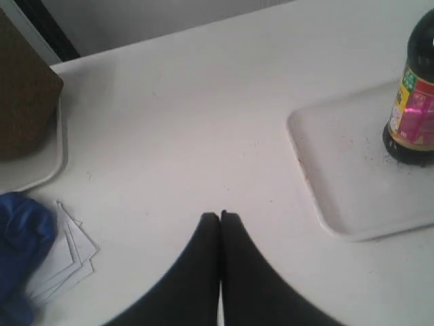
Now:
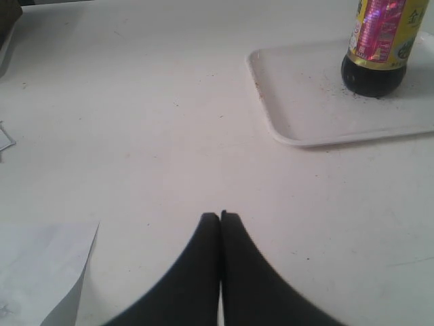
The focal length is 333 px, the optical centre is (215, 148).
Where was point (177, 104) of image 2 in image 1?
[227, 188]
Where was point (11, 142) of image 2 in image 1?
[95, 248]
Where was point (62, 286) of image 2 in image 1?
out of view
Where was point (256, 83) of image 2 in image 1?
[299, 159]
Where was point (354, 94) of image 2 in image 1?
[398, 163]
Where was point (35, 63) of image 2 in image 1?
[91, 145]
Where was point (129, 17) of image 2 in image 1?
[161, 72]
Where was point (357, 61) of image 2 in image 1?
[399, 141]
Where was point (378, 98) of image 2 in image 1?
[423, 166]
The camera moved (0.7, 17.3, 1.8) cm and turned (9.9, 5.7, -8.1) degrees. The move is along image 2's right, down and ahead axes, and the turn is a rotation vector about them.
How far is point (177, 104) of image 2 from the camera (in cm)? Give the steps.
In image 1: (227, 188)
Lens distortion: small
Without the rotation = (227, 188) rotated by (-9.9, -5.7, 8.1) degrees = (184, 247)
Shift in y = 247 - 104 = 143 px
Pixels from centre = 247 - 148 = 99 px
Depth = (focal length * move down - pixels from centre * move ahead) / shift = (333 * 17.3 - 99 * 1.8) / 143 = (5760.9 - 178.2) / 143 = 5582.7 / 143 = 39.0 cm
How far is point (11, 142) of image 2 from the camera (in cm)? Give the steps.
In image 1: (95, 248)
Lens distortion: small
Without the rotation = (95, 248) rotated by (-9.9, -5.7, 8.1) degrees = (27, 298)
Shift in y = 298 - 142 = 156 px
Pixels from centre = 298 - 148 = 150 px
Depth = (focal length * move down - pixels from centre * move ahead) / shift = (333 * 17.3 - 150 * 1.8) / 156 = (5760.9 - 270) / 156 = 5490.9 / 156 = 35.2 cm
